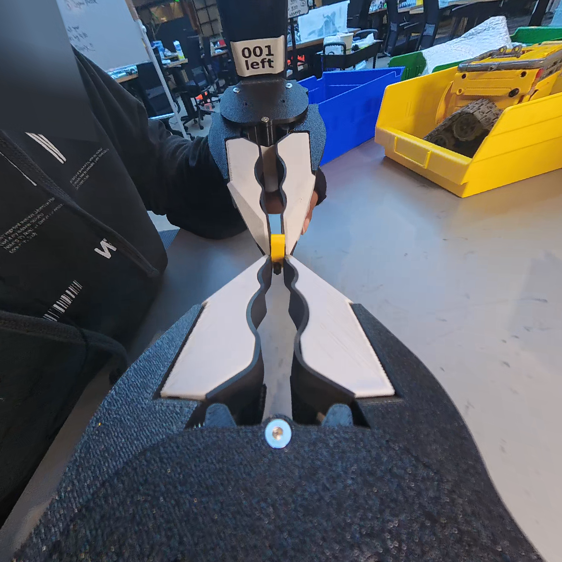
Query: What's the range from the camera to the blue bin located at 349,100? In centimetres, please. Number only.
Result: 40.5
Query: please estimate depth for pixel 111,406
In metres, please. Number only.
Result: 0.060
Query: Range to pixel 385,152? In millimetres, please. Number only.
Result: 429
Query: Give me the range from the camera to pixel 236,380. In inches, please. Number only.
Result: 2.6
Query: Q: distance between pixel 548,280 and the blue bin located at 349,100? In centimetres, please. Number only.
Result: 38.5
